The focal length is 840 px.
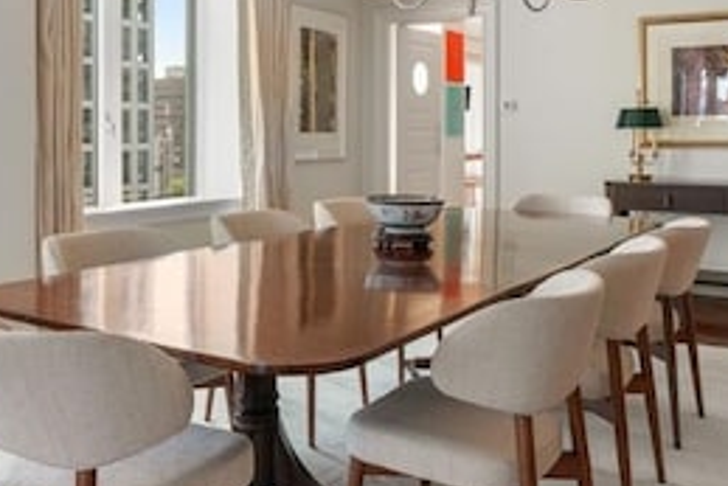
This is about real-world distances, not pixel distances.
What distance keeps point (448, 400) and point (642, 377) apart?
884 millimetres

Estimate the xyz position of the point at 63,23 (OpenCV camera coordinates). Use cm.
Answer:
(-152, -111, 407)

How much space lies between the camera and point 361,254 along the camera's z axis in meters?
2.69

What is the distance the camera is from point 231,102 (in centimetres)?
574

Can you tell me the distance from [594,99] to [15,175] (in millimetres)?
4108

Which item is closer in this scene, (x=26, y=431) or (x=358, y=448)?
(x=26, y=431)

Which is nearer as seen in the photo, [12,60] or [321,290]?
[321,290]

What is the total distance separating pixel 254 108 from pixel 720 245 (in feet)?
10.8

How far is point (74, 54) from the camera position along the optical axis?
4160 mm

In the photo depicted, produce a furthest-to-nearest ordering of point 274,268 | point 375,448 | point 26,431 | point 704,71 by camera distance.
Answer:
1. point 704,71
2. point 274,268
3. point 375,448
4. point 26,431

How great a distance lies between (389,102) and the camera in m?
7.16

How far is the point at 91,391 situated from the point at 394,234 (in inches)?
56.8

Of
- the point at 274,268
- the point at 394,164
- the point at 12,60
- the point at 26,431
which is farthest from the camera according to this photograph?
the point at 394,164

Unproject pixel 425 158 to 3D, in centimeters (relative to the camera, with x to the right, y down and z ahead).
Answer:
(55, -79, 769)

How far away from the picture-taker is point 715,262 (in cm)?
594

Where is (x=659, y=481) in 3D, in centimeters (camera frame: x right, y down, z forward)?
(93, 74, 286)

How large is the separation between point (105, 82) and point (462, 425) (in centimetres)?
365

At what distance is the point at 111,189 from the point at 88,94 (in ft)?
1.94

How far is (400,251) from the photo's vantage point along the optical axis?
2684mm

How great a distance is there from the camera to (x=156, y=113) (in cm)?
539

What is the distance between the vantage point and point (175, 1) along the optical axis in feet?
17.9

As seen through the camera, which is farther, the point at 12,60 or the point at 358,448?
the point at 12,60

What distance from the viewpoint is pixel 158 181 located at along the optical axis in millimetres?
5474
